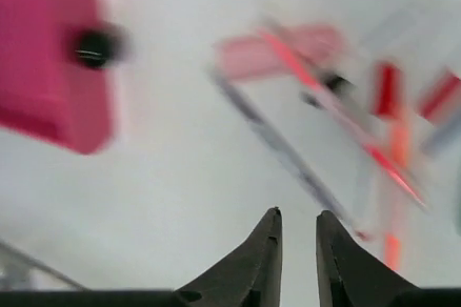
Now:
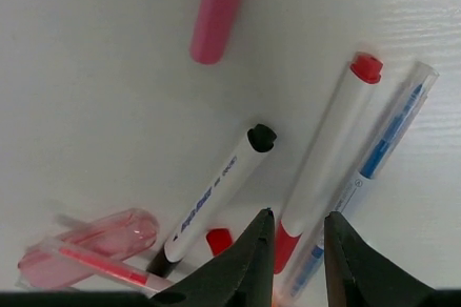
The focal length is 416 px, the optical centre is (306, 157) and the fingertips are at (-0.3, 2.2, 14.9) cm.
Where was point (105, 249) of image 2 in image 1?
[294, 49]
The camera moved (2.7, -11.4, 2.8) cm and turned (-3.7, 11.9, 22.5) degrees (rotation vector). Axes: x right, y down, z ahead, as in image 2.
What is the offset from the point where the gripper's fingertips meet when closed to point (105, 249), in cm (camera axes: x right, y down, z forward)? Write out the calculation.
Match in image 1: (294, 49)
Lens distortion: small
With the camera's turn undone = (294, 49) rotated by (3.7, -11.9, -22.5) degrees = (158, 47)
Parallax in y = 47 - 249 = -202 px
Pixels from centre = 47 - 157 = -110 px
Depth = (focal length * move down - pixels from centre * move ahead) / parallax = (416 * (-11.4) - (-110) * 2.8) / (-202) = (-4742.4 - (-308)) / (-202) = -4434.4 / (-202) = 22.0 cm
Right of the camera = (x - centre x) * depth / focal length = (105 - 306) * 22.0 / 416 = -10.6 cm
Down from the camera = (y - centre y) * depth / focal length = (249 - 157) * 22.0 / 416 = 4.9 cm
Offset = (right, down, depth) - fingertips = (-10.6, 4.9, 22.0) - (-0.3, 2.2, 14.9) = (-10.3, 2.7, 7.1) cm
Between the fingers? no
